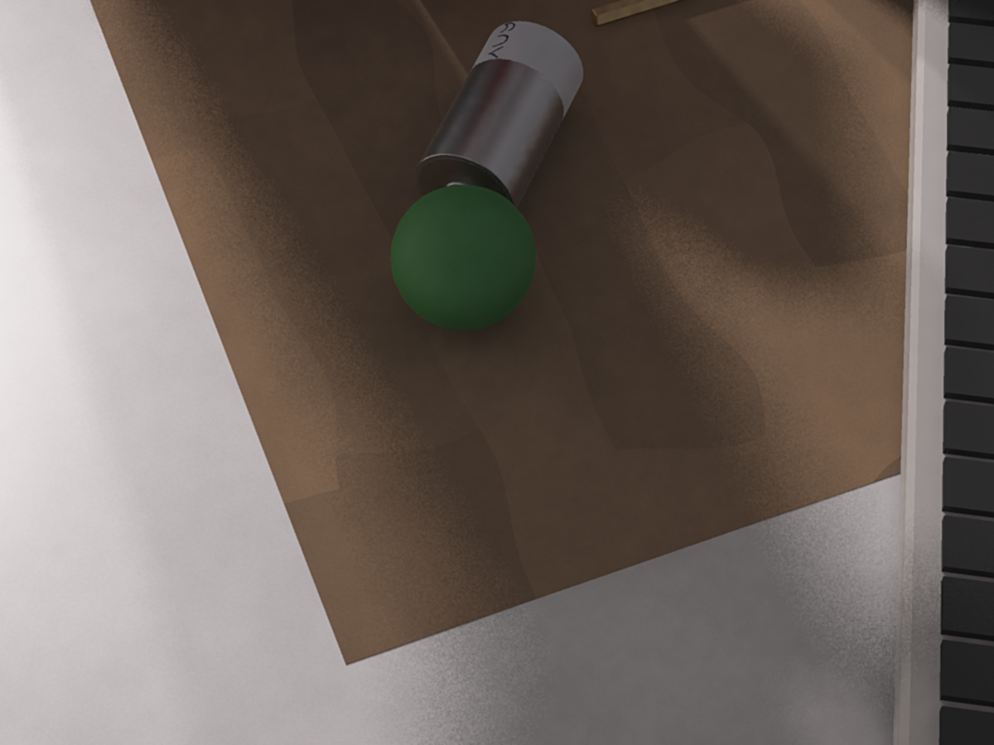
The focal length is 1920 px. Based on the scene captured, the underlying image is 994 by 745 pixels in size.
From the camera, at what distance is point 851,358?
572 millimetres

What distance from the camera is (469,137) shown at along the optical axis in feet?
1.894

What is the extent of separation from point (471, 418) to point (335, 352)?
0.047 metres

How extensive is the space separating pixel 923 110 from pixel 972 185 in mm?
36

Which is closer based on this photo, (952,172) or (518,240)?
(518,240)

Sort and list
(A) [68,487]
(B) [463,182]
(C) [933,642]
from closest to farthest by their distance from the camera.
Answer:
(C) [933,642] → (A) [68,487] → (B) [463,182]

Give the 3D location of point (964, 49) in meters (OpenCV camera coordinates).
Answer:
(0.151, -0.105, 0.623)

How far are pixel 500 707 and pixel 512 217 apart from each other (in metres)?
0.141

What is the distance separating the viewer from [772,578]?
52.9 centimetres

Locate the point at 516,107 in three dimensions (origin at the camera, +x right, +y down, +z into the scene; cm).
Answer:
(0.6, -8.1, 58.6)

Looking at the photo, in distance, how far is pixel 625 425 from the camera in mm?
557

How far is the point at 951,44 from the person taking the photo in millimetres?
624

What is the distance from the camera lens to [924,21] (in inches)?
24.99

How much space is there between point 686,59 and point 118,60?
0.189 meters

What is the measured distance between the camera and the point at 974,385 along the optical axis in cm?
54.6

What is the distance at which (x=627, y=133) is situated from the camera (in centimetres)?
62.3
